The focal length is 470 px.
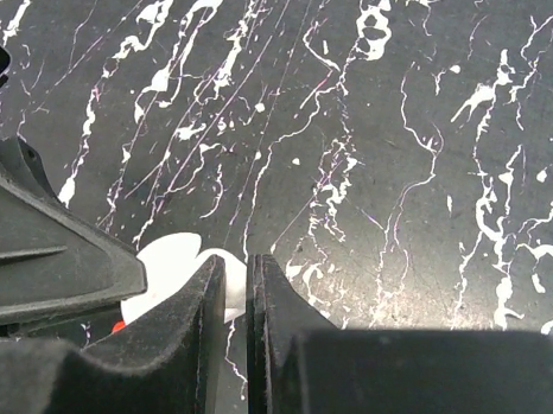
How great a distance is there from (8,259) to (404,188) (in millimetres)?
229

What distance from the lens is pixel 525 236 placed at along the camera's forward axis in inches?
11.38

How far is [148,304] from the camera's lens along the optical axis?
0.586ft

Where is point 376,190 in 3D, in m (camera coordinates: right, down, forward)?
(0.065, -0.011, 0.307)

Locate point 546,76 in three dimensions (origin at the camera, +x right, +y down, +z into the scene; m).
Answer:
(0.179, -0.086, 0.313)

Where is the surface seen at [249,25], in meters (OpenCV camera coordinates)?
(-0.020, -0.136, 0.350)

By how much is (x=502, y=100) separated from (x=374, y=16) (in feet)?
0.352

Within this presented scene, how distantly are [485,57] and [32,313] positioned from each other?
0.312 m

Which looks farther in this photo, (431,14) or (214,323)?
(431,14)

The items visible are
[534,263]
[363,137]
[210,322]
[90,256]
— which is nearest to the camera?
[210,322]

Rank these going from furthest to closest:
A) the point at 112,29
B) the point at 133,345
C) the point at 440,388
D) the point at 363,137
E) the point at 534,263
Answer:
the point at 112,29 → the point at 363,137 → the point at 534,263 → the point at 133,345 → the point at 440,388

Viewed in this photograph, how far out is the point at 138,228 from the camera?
320mm

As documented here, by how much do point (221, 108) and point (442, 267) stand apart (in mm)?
184

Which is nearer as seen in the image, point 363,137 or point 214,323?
point 214,323

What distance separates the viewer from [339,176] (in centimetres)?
31.2

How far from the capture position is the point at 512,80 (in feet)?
1.034

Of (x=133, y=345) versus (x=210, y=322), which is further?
(x=210, y=322)

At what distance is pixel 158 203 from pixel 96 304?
0.154m

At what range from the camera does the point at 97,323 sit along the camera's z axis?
0.306 metres

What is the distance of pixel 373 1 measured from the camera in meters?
0.343

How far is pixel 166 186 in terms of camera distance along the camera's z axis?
0.325 m

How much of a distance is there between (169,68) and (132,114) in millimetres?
45

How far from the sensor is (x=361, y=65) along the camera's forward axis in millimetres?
331
